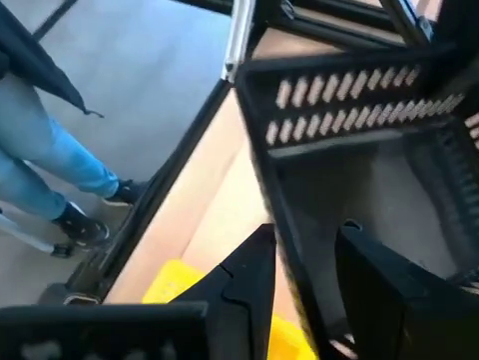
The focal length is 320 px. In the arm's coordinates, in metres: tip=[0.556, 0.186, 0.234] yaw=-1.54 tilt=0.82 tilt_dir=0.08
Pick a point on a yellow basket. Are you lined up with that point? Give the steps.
Yellow basket: at (286, 343)
Where the gripper would land if lowered vertically: (298, 304)
Gap right in the image ≈ -0.011 m
Gap up in the image ≈ -0.034 m
Image right, in the arm's axes = (cos(yaw), sin(yaw)) = (cos(-1.54), sin(-1.54)) = (0.031, -1.000)
Image up, in the arm's axes = (-sin(yaw), cos(yaw)) = (1.000, 0.031)
Move = gap right × image right + gap up × image up = -0.011 × (0.031, -1.000) + (-0.034) × (1.000, 0.031) = (-0.034, 0.010) m
Target = tip + move = (0.556, 0.186) + (-0.034, 0.010) = (0.522, 0.196) m
Distance to move = √((-0.034)² + 0.010²) = 0.035 m
Lined up (within 0.02 m)? 0.035 ≥ 0.02, so no
